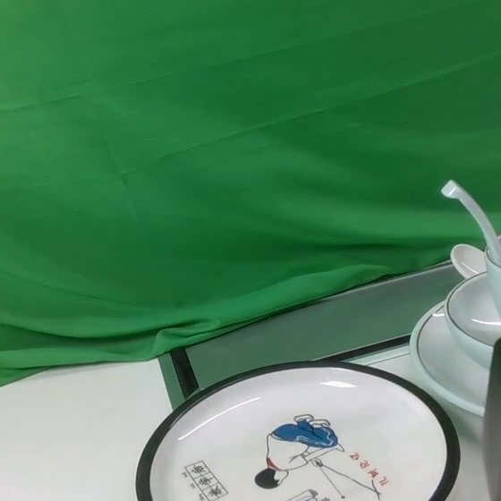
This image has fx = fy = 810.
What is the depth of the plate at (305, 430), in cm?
50.4
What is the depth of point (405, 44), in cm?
67.4
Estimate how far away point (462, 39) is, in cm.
68.4
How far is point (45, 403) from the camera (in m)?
0.615
